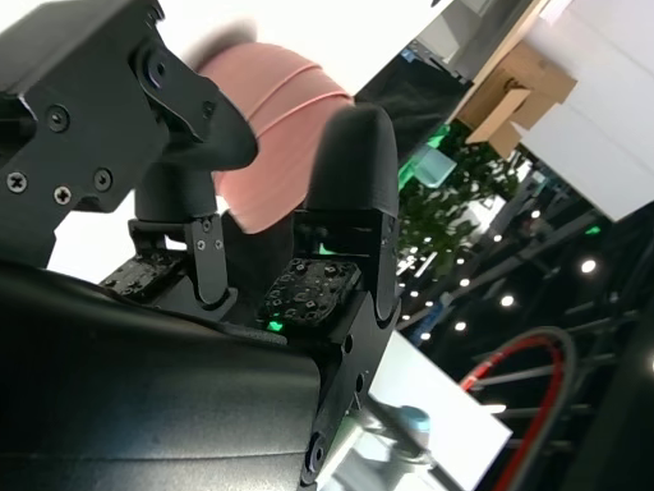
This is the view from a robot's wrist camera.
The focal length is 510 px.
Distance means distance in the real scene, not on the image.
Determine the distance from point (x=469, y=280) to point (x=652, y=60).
roughly 3.78 m
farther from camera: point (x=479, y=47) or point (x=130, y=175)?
Point (x=479, y=47) is farther.
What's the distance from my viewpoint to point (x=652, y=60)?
I'd say 2.00 m.
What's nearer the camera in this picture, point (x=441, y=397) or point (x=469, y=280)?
Point (x=441, y=397) is closer.
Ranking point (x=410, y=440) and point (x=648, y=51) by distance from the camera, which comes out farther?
Looks like point (x=648, y=51).
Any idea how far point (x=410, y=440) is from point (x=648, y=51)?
Just about 1.81 m.
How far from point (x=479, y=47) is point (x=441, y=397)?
It's about 1.47 m.
